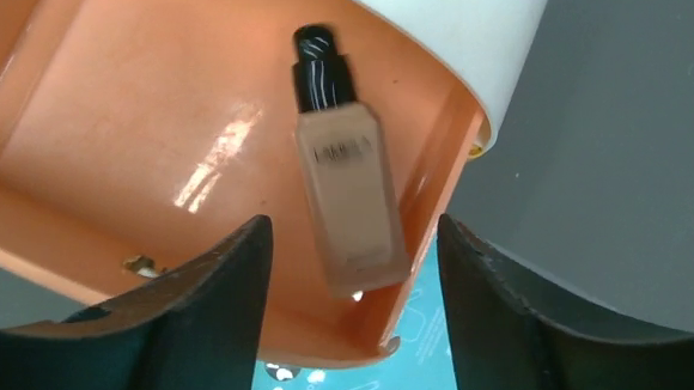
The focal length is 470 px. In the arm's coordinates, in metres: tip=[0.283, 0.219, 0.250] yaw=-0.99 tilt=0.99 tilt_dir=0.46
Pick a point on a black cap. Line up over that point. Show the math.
Black cap: pixel (324, 87)
Spot straight below the gripper: (339, 221)
Error right in the image: about -0.007 m
Error up in the image: about 0.053 m
Image right, in the arm's axes = (cos(yaw), sin(yaw)) = (cos(-0.99), sin(-0.99)) = (0.549, -0.836)
Image up, in the arm's axes = (-sin(yaw), cos(yaw)) = (0.836, 0.549)
Move = error right * image right + error up * image up = -0.007 * (0.549, -0.836) + 0.053 * (0.836, 0.549) = (0.040, 0.035) m
New position = tip + move = (0.283, 0.219) + (0.040, 0.035) = (0.323, 0.254) m
Length of the move = sqrt(0.040^2 + 0.035^2) = 0.053 m
Lined up before the move (within 0.02 m)? 0.053 >= 0.02, so no
